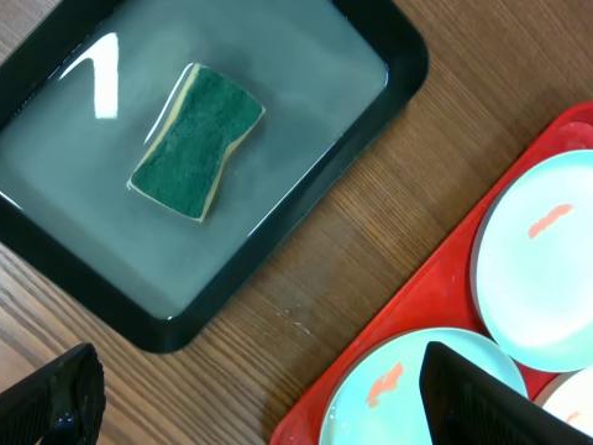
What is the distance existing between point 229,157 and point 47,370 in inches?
8.65

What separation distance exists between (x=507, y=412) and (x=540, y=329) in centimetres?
35.3

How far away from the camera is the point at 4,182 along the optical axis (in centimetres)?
24.6

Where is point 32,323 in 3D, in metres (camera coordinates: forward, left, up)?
(0.263, 0.184, -0.070)

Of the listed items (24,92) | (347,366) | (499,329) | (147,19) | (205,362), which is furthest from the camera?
(499,329)

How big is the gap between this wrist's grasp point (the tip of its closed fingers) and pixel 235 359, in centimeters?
22.3

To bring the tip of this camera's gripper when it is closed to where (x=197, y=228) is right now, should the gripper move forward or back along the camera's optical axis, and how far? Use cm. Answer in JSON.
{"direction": "forward", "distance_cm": 18.7}

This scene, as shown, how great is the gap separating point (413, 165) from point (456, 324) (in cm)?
13.9

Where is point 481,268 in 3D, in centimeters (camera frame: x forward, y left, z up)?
(33.6, -14.8, -3.7)

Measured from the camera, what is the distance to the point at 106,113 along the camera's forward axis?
25.7cm

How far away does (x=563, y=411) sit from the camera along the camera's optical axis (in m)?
0.38

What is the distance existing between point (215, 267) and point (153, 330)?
61 mm

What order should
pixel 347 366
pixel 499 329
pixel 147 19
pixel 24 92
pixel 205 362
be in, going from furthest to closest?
pixel 499 329, pixel 347 366, pixel 205 362, pixel 147 19, pixel 24 92

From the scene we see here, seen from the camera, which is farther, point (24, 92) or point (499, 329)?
point (499, 329)

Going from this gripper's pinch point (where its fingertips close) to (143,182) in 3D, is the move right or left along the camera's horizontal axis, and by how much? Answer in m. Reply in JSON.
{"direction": "left", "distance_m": 0.086}

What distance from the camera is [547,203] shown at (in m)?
0.35

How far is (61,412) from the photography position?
7.5 centimetres

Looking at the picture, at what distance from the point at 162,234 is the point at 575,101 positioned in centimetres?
35.3

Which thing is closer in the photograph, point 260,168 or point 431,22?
point 260,168

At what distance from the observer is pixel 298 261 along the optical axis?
30.7 centimetres

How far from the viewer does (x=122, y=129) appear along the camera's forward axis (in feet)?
0.86

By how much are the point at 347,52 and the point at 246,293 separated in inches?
7.54

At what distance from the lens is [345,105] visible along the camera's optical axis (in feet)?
0.98

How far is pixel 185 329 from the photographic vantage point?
10.66 inches

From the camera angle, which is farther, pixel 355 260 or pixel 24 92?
pixel 355 260

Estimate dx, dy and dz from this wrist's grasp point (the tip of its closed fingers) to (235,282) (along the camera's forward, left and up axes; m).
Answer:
(0.179, 0.033, -0.007)

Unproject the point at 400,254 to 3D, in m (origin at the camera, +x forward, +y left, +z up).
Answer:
(0.327, -0.082, -0.025)
